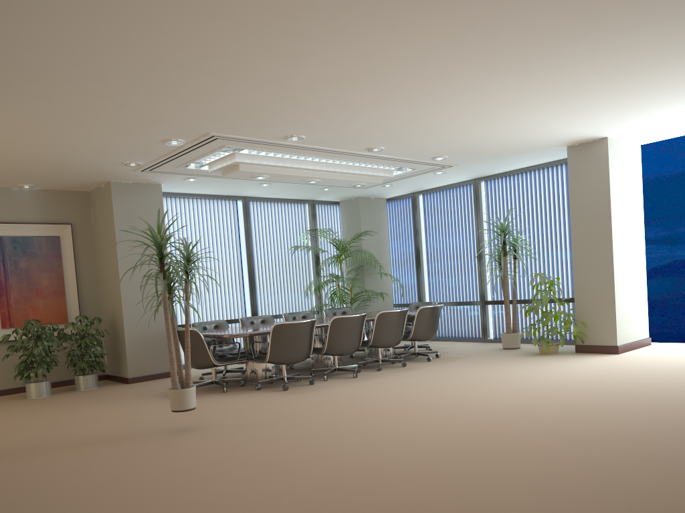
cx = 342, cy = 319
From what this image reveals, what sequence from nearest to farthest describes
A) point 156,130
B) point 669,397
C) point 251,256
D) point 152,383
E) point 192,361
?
1. point 669,397
2. point 156,130
3. point 192,361
4. point 152,383
5. point 251,256

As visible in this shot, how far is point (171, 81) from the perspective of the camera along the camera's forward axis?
4.91m

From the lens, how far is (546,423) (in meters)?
4.80

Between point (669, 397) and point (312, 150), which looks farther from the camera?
point (312, 150)

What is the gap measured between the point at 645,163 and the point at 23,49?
33.1 meters

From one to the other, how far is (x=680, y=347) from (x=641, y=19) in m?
5.71

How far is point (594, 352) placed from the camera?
8582 mm

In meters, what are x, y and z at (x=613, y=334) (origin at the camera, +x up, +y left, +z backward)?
(-0.22, -3.84, -8.36)

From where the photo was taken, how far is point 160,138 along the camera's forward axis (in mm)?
6639

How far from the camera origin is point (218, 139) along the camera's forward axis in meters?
6.82

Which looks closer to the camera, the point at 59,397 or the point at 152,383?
the point at 59,397

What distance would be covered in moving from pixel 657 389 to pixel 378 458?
3.28 metres

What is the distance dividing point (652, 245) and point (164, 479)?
32.7m

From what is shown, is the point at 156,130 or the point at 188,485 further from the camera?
the point at 156,130

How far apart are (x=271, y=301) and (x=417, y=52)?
7321 mm

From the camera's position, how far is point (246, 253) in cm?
1103

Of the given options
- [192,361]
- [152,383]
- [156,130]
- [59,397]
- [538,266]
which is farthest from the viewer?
[538,266]

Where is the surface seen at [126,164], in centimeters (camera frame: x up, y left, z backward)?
(201, 281, -767)

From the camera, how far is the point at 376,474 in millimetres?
3826

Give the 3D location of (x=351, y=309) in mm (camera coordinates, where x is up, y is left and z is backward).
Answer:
(175, -165, -10778)

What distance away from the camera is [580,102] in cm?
640

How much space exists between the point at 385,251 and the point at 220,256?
3599mm

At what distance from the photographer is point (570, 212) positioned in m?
8.67
